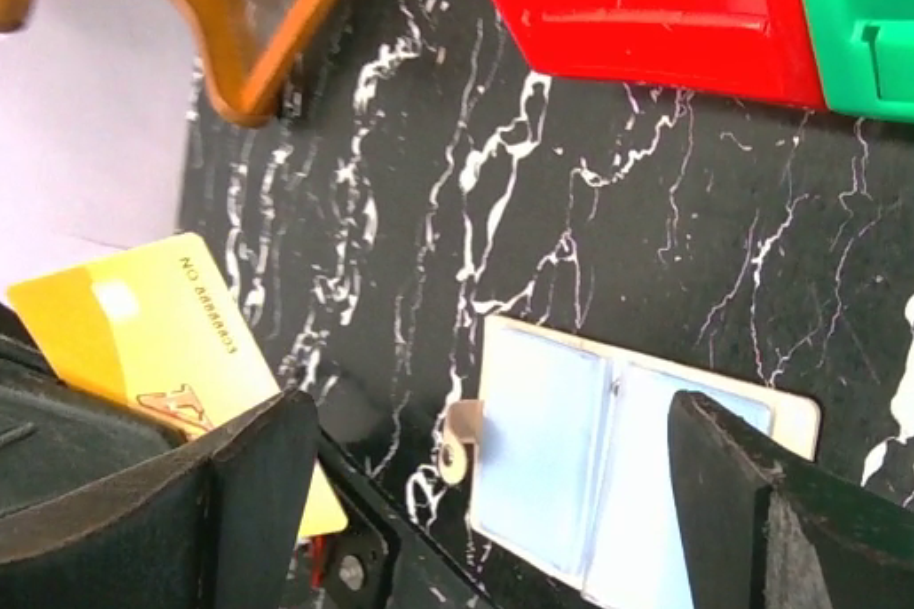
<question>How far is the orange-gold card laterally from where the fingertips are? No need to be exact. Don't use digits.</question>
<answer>left: eight centimetres</answer>
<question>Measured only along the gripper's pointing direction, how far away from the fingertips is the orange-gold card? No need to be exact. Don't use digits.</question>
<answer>three centimetres</answer>
